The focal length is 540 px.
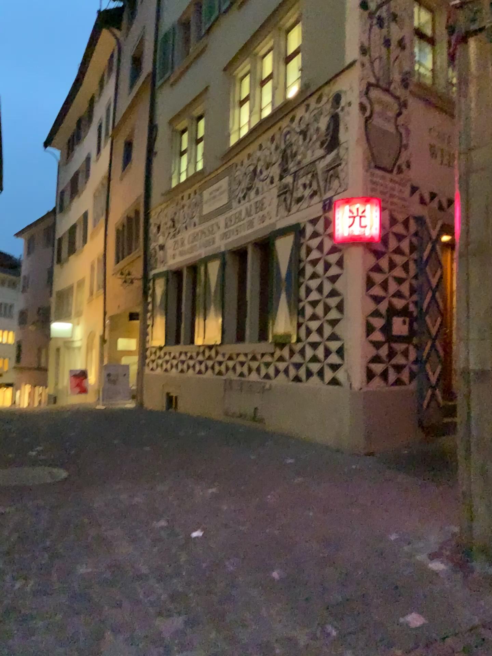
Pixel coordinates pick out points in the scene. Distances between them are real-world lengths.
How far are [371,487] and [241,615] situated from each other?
2.23 m

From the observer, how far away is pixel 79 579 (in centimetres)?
283

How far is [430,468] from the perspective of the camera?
4945 mm

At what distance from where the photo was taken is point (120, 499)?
13.5 feet

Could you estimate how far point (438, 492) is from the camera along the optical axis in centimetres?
434

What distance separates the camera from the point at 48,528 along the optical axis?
351 centimetres

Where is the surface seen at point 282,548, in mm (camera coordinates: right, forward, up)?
(225, 3316, -1391)

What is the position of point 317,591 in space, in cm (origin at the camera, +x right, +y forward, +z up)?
(38, 280, -140)

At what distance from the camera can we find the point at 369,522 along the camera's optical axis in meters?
3.73

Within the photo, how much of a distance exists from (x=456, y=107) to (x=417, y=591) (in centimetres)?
291

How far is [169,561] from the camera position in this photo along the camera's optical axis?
10.2 feet

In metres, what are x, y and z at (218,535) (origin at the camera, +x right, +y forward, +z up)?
(-0.18, 3.50, -1.39)

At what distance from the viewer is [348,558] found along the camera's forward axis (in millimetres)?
3176

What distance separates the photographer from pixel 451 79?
3518 mm
